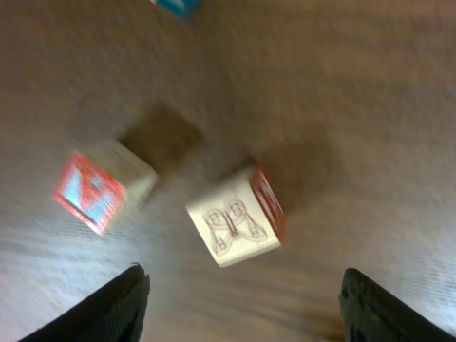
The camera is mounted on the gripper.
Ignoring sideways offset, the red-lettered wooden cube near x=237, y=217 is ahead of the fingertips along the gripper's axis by 36 mm.
